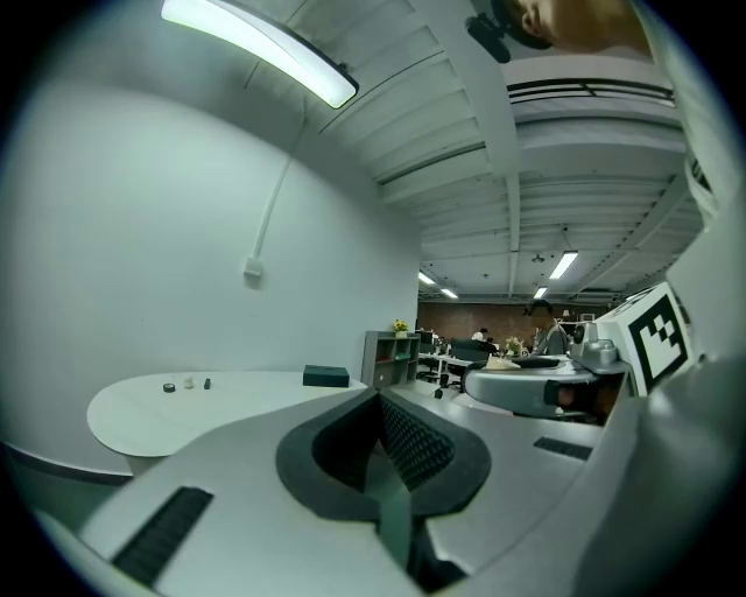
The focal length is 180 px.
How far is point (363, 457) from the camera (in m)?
0.081
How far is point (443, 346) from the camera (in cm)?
380.2
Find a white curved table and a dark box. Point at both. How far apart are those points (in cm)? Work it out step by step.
White curved table: pixel (234, 402), depth ≈ 52.0 cm
Dark box: pixel (324, 377), depth ≈ 85.5 cm
Offset across the image ≈ 28.0 cm
Depth offset = 85.5 - 52.0 = 33.5 cm
Distance = √(offset across the image² + depth offset²) = √(28.0² + 33.5²) = 43.7 cm
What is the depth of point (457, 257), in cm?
316.7
